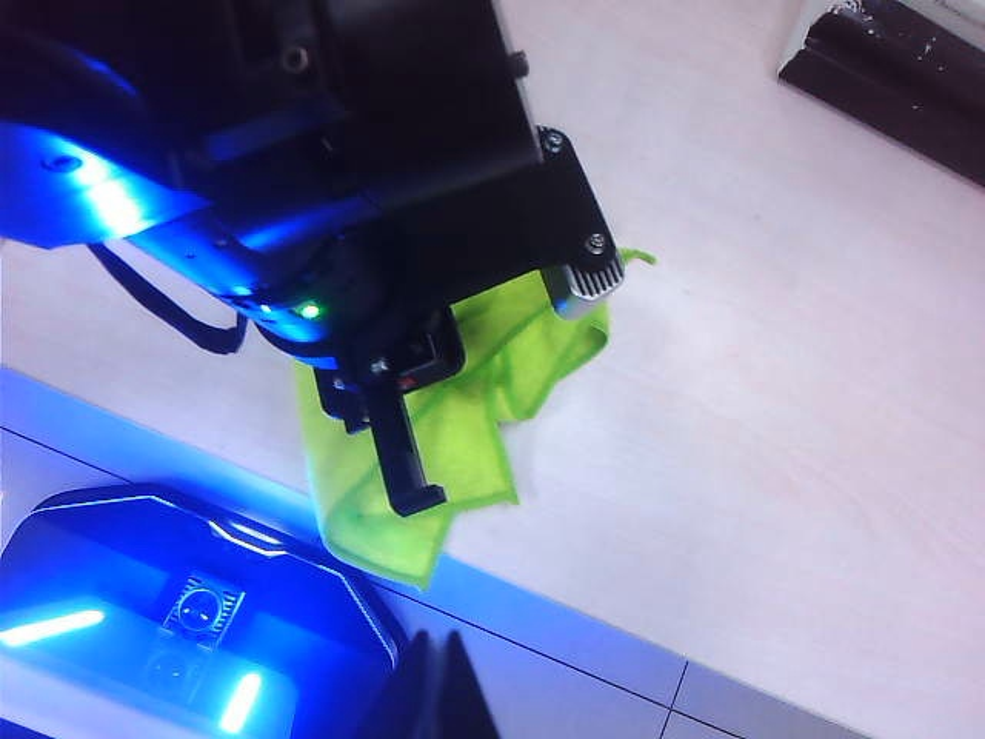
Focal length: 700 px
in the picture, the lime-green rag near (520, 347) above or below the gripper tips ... above
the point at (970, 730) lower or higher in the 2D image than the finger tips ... lower
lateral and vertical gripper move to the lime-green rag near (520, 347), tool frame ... right by 14 mm, down by 92 mm
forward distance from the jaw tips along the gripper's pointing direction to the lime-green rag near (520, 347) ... 240 mm
